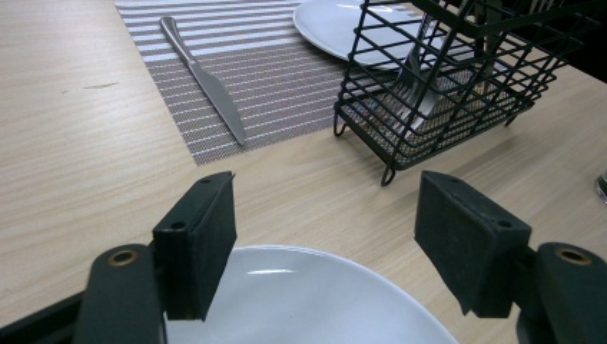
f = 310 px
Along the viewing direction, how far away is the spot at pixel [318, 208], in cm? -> ~21.9 cm
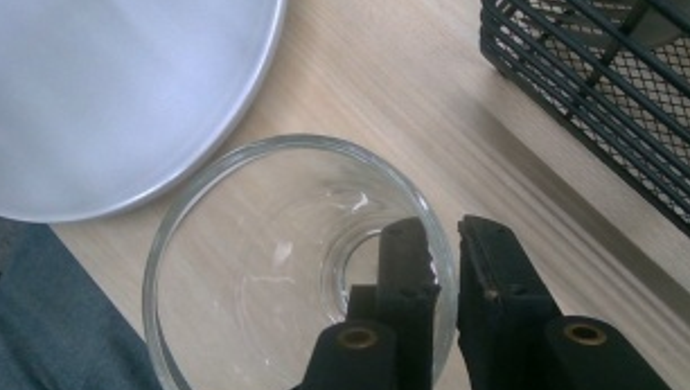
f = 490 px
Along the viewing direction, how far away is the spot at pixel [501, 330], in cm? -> ~7.4 cm
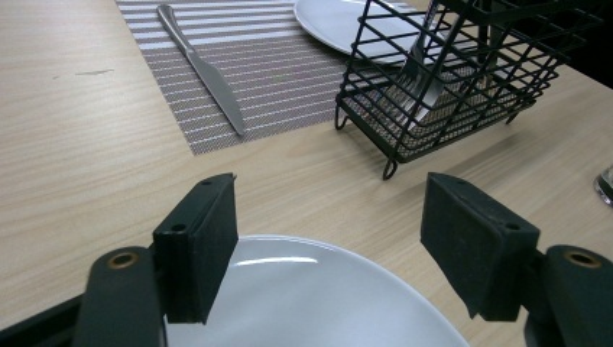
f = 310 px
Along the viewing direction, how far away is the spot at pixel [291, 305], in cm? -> ~15.4 cm
